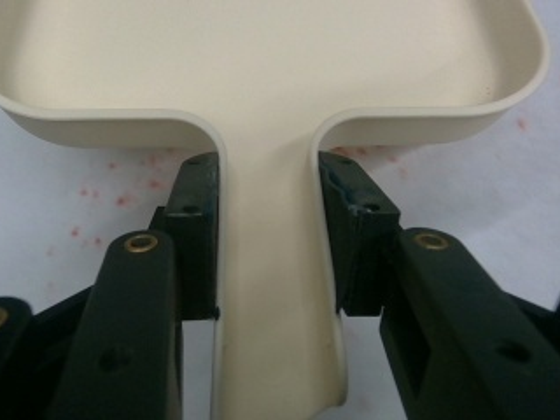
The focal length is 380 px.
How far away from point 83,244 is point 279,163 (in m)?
0.094

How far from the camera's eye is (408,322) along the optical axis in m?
0.071

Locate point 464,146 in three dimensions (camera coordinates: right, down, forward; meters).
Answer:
(0.076, -0.026, 0.163)

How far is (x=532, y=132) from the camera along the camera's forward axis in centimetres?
16.6

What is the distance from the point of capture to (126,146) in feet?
0.360

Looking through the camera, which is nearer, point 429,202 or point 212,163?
point 212,163

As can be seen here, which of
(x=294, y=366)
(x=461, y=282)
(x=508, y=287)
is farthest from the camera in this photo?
(x=508, y=287)

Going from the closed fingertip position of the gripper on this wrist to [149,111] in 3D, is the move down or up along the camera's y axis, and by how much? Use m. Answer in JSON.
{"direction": "up", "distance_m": 0.020}

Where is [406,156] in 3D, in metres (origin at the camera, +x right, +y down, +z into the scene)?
(0.052, -0.022, 0.162)

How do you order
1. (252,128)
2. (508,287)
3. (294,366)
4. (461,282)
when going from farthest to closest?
(508,287)
(252,128)
(294,366)
(461,282)

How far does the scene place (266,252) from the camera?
0.099 meters

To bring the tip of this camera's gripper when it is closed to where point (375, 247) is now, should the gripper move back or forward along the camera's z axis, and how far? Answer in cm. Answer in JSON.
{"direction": "back", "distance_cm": 3.1}

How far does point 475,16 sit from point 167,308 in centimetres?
13.5

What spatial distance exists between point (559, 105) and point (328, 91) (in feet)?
0.369

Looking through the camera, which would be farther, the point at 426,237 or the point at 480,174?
the point at 480,174

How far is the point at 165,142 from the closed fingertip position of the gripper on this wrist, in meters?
0.033

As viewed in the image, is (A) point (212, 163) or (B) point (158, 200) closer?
(A) point (212, 163)

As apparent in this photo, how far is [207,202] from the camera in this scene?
7.5 cm

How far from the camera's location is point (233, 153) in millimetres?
109

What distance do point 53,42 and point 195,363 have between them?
0.396 feet

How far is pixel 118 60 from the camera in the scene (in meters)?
0.118

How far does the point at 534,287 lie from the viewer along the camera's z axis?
0.149 meters

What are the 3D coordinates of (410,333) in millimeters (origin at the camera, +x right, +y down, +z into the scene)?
(23, 22, 70)

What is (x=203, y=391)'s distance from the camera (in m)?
0.135

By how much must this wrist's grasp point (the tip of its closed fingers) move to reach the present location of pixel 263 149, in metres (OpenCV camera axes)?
(0.000, -0.013, 0.002)

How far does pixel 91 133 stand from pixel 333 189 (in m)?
0.066
